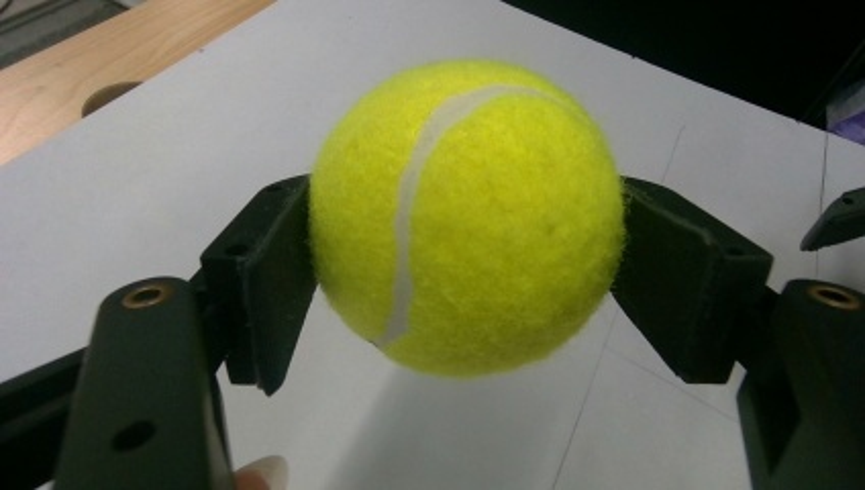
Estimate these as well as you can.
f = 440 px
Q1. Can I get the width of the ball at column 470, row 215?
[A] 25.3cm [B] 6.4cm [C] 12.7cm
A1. B

